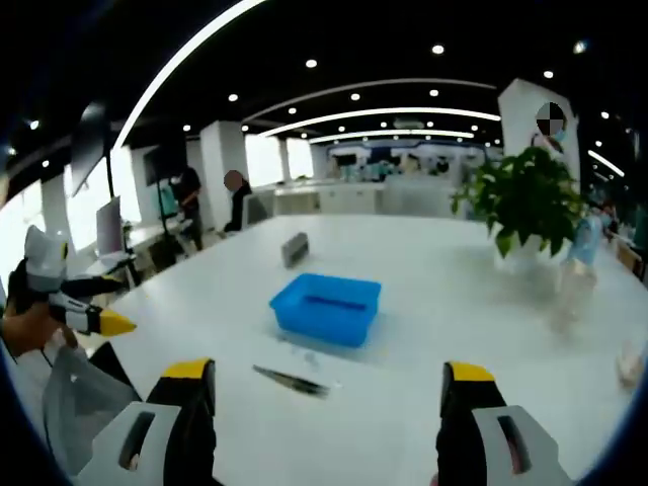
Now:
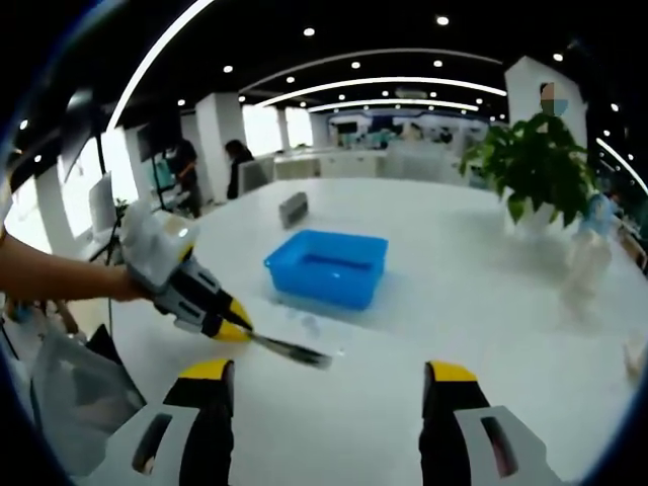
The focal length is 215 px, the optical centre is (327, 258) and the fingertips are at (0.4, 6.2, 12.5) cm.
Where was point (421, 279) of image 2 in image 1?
[412, 318]
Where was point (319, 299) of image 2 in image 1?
[319, 337]
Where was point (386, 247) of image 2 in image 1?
[379, 290]
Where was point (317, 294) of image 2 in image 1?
[317, 332]
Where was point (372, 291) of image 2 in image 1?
[365, 330]
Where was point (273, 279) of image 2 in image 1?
[277, 319]
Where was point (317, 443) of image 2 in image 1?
[318, 461]
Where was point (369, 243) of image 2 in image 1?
[364, 287]
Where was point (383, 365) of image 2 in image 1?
[376, 395]
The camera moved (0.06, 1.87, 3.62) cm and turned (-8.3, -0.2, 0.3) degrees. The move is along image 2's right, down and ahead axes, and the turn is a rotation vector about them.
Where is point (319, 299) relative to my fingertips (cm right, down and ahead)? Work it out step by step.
Same point in image 1: (319, 337)
Lens distortion: small
With the camera's turn undone = (319, 337) rotated by (8.3, 0.2, -0.3) degrees = (320, 303)
Shift in y = 303 − 299 = 4 px, too small to triangulate
Depth by eye ≈ 31.1 cm
Right of the camera = (x − centre x) × depth ÷ focal length = (319 − 327) × 31.1 ÷ 215 = -1.2 cm
Down from the camera = (y − centre y) × depth ÷ focal length = (299 − 258) × 31.1 ÷ 215 = 5.9 cm
From the fingertips = (right, down, depth) − fingertips = (-1.2, 5.9, 31.1) − (0.4, 6.2, 12.5) = (-1.6, -0.3, 18.6) cm
Between the fingers? no
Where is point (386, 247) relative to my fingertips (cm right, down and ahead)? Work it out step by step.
Same point in image 1: (379, 290)
Lens distortion: too large to triangulate
Depth by eye ≈ 32.1 cm
Right of the camera ≈ 9.1 cm
Down from the camera ≈ -1.8 cm
From the fingertips = (right, down, depth) − fingertips = (9.1, -1.8, 32.1) − (0.4, 6.2, 12.5) = (8.7, -8.0, 19.6) cm
Between the fingers? no
